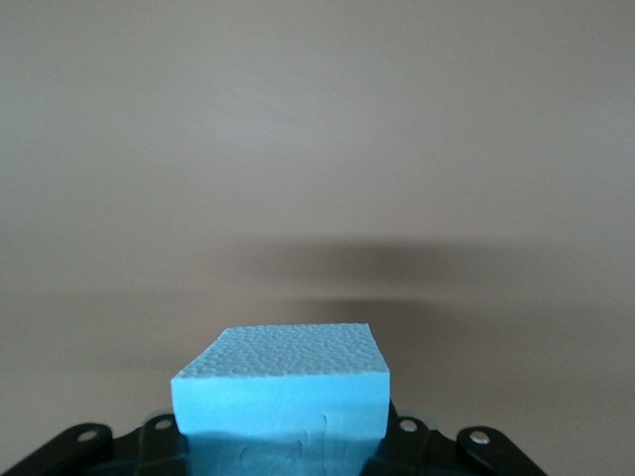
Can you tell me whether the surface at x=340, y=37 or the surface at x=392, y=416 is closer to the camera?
surface at x=392, y=416
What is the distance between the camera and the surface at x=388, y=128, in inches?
11.0
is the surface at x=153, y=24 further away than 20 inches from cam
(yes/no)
No.
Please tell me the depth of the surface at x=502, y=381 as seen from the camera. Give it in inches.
12.3
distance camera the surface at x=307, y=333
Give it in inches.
6.0
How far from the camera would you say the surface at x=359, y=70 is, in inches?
10.7
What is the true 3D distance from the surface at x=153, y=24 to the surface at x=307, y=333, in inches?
10.0
